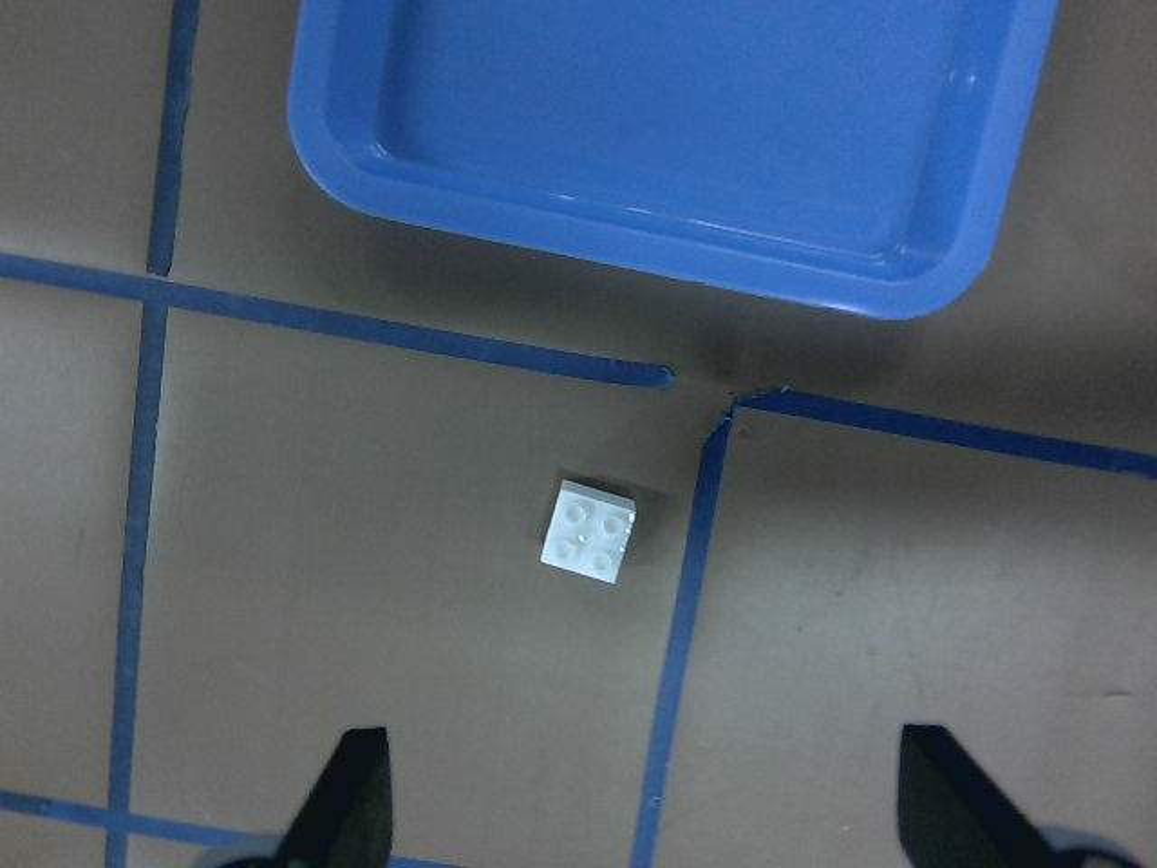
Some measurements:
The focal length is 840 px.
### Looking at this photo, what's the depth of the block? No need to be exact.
34 centimetres

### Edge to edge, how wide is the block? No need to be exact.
3 centimetres

